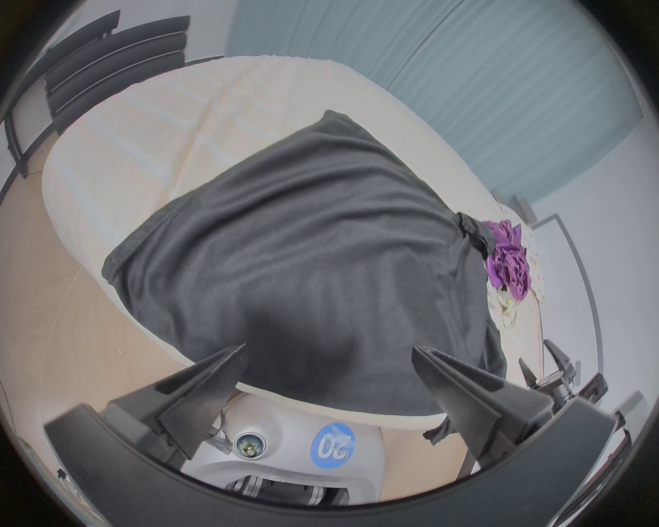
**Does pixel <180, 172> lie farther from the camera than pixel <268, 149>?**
No.

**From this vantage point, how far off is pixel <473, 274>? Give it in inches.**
Around 12.1 inches.

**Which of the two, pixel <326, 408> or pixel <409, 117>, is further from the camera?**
Pixel <409, 117>.

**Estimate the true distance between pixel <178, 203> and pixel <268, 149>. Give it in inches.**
Around 4.7 inches.

